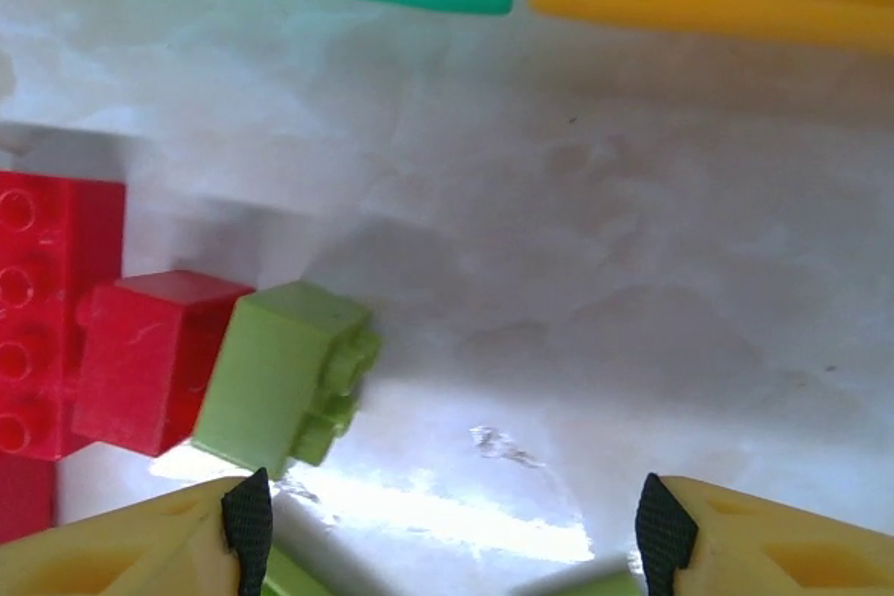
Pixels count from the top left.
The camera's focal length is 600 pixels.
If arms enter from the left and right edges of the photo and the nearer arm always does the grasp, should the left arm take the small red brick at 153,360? yes
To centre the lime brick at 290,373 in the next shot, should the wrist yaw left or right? left
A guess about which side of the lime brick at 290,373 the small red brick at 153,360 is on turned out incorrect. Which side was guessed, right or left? right
